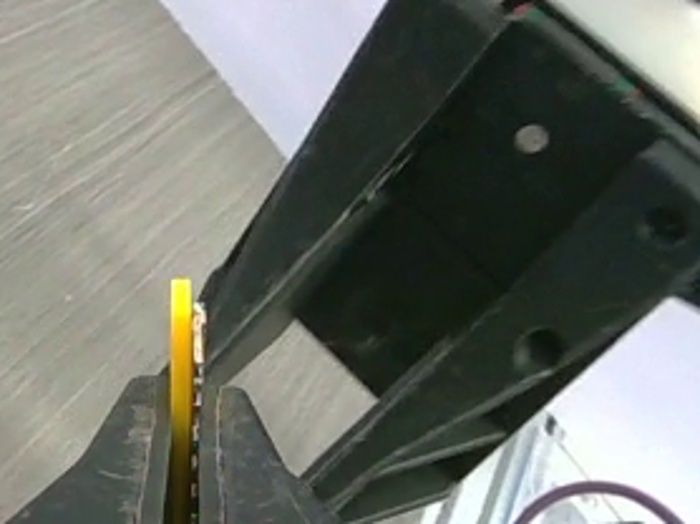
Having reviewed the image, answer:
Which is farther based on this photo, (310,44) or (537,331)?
(310,44)

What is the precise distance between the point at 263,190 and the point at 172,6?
15.5cm

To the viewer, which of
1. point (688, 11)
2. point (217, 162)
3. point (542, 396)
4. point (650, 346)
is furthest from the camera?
point (650, 346)

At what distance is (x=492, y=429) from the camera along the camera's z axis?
227 mm

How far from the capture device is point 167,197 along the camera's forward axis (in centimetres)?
58.7

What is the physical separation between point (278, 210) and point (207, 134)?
46.0 cm

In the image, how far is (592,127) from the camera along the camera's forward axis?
0.198m

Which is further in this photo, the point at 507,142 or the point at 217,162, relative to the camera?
the point at 217,162

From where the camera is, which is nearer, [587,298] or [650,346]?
[587,298]

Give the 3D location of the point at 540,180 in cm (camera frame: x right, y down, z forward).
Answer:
(3.7, -1.6, 20.6)

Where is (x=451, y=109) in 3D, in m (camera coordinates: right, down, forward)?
(0.020, -0.031, 0.206)

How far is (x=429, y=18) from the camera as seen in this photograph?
0.196 meters

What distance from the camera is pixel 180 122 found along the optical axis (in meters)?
0.634

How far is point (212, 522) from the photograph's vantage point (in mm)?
89

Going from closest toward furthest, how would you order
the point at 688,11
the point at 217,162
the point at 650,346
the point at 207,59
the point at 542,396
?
the point at 688,11 < the point at 542,396 < the point at 217,162 < the point at 207,59 < the point at 650,346

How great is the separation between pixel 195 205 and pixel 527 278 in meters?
0.429

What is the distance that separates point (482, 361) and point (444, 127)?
0.160 feet

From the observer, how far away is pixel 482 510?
67.3cm

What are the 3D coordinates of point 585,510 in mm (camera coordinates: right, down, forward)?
(169, 181, 747)

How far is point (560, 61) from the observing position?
0.643 feet

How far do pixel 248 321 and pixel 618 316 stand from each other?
0.071 meters

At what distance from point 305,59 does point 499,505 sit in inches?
13.59

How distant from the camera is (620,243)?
0.629 feet
